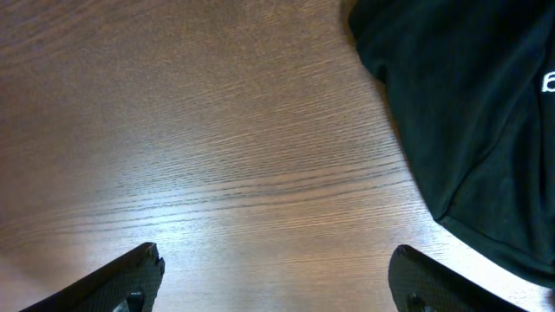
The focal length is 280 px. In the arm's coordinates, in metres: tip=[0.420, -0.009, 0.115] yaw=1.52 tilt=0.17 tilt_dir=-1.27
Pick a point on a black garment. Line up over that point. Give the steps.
Black garment: at (460, 55)
Where the gripper would land: (303, 125)
Offset right in the picture: about 0.084 m
Offset up in the picture: about 0.052 m
Picture right, in the arm's axes = (cos(yaw), sin(yaw)) = (cos(1.52), sin(1.52)) = (0.051, 0.999)
Picture up, in the arm's axes = (-sin(yaw), cos(yaw)) = (-0.999, 0.051)
Move = offset right * picture right + offset up * picture up = 0.084 * (0.051, 0.999) + 0.052 * (-0.999, 0.051) = (-0.048, 0.087) m
Goal = tip + move = (0.420, -0.009) + (-0.048, 0.087) = (0.372, 0.078) m
Length of the move = sqrt((-0.048)^2 + 0.087^2) = 0.099 m
Lined up before moving (within 0.02 m)? 0.099 >= 0.02, so no
